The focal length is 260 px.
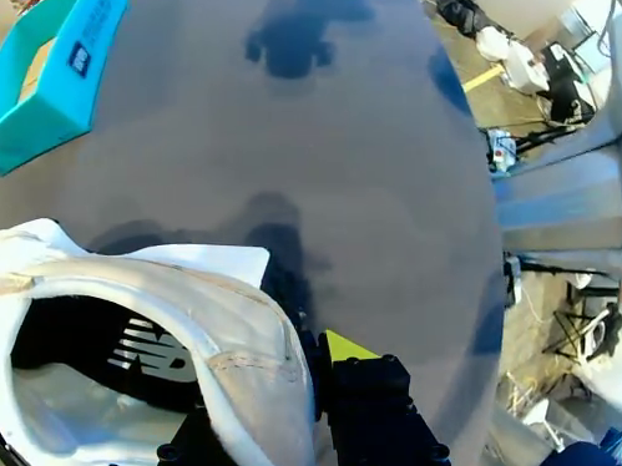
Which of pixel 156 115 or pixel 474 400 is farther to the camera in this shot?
pixel 474 400

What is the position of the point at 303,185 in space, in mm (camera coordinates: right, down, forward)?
(-9, -59, 323)

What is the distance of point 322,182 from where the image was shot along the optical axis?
32.6 cm

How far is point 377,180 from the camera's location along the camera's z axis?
0.337m

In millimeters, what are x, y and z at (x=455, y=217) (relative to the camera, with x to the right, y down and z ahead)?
(217, -23, 353)

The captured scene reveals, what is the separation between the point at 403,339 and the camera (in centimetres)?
33.1

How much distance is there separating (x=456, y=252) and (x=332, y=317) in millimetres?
208

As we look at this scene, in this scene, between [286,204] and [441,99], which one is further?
[441,99]

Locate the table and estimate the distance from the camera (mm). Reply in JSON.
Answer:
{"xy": [320, 150], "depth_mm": 329}

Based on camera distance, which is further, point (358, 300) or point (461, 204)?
point (461, 204)

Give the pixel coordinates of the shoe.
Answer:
(157,300)

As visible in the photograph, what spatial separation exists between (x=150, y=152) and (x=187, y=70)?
0.459 ft

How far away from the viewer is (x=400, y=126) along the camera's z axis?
0.349 metres

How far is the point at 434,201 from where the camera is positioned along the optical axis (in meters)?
0.349

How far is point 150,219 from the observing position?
0.291 meters

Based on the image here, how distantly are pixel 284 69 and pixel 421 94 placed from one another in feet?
0.727

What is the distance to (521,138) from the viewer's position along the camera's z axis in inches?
35.35

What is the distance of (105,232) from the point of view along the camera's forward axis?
0.279 m

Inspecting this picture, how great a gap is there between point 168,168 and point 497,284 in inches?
21.03
